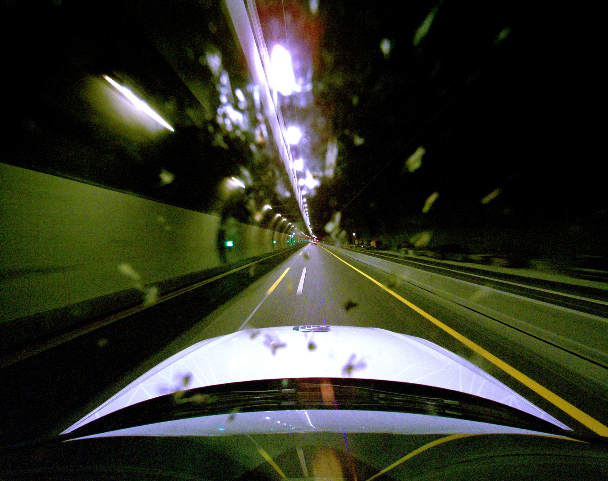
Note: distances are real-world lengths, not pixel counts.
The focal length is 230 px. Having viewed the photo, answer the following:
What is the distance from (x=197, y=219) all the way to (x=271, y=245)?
2170 cm

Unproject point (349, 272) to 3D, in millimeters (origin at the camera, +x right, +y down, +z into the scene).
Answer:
(1889, 1521, 10441)

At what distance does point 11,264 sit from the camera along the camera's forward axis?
4555 millimetres

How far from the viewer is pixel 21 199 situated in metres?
4.68

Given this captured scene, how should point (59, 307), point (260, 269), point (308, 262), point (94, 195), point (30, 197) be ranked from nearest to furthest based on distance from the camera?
1. point (30, 197)
2. point (59, 307)
3. point (94, 195)
4. point (260, 269)
5. point (308, 262)

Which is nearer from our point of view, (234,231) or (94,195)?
(94,195)

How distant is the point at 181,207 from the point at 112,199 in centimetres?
338

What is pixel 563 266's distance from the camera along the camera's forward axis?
30.1 ft

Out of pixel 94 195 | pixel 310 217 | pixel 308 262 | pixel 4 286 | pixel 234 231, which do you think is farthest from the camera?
pixel 310 217

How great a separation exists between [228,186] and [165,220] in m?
4.62

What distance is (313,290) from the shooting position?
22.8 feet

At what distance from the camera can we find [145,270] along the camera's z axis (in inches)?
317

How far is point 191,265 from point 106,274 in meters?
4.44

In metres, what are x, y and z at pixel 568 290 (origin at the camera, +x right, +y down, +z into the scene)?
(7.40, 1.44, 6.47)

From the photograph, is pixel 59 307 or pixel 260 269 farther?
pixel 260 269

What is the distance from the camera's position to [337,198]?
35.8m

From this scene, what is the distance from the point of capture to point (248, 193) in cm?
1642

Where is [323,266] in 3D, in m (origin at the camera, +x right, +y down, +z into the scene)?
(0.92, 1.57, 13.43)

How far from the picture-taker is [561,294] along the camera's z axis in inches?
236

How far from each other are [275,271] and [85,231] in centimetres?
705

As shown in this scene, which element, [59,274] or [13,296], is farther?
[59,274]

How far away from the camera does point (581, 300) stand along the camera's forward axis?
5.39 meters

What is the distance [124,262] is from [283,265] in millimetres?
7828
